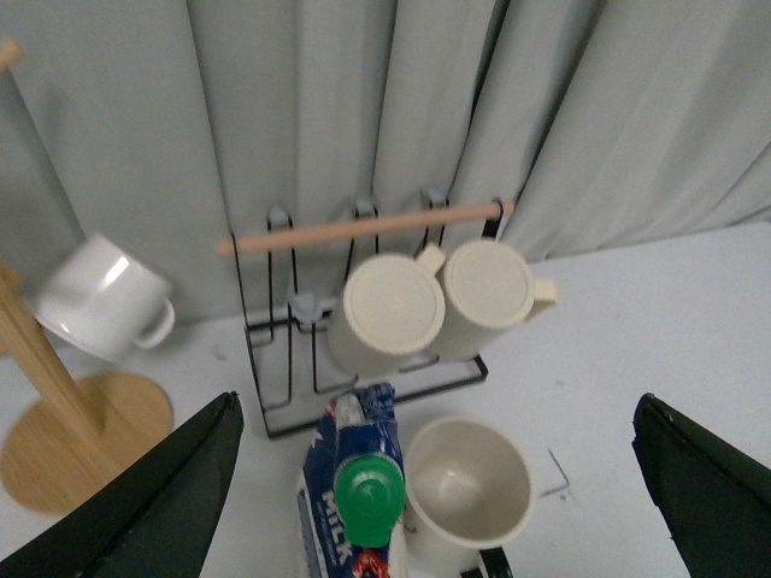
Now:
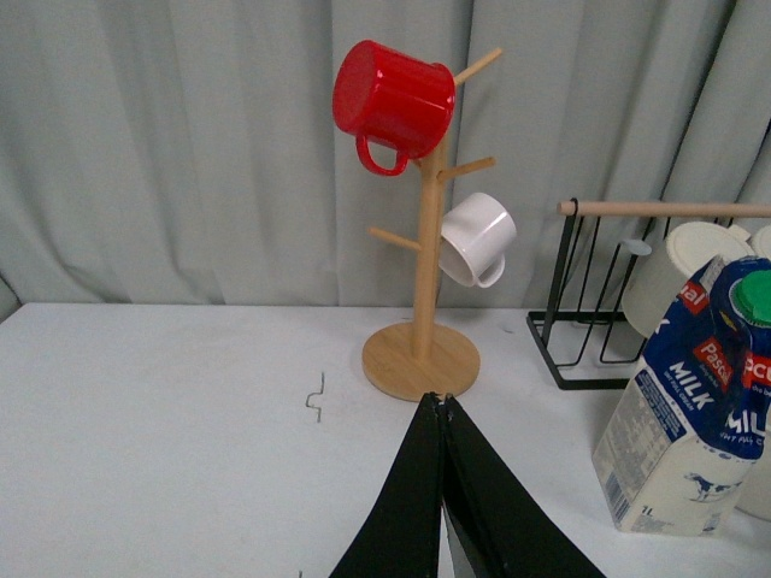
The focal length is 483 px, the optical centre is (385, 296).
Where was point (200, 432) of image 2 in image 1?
out of view
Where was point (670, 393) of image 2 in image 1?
[319, 534]
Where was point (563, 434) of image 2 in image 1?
[262, 510]
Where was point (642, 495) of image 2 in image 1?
out of view
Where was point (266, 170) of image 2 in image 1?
out of view
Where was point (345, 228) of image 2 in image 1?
out of view
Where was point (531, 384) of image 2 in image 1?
hidden
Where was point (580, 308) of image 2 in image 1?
hidden
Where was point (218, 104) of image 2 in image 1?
out of view
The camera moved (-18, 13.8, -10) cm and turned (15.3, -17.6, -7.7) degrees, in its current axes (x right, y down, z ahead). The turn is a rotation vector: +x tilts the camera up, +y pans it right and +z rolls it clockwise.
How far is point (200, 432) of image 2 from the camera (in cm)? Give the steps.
In image 1: out of view, so can't triangulate
Depth by eye ≈ 43.7 cm
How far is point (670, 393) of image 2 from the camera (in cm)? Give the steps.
In image 1: (319, 534)
Lens distortion: small
Corrected for the turn = (319, 534) rotated by (-15.3, 17.6, 7.7) degrees = (423, 718)
Shift in y = 718 - 393 = 325 px
Pixels from centre = 718 - 296 = 422 px
Depth = (focal length × move down - pixels from centre × move ahead) / shift = (483 × 13.8 - 422 × (-10)) / 325 = (6665.4 - (-4220)) / 325 = 10885.4 / 325 = 33.5 cm
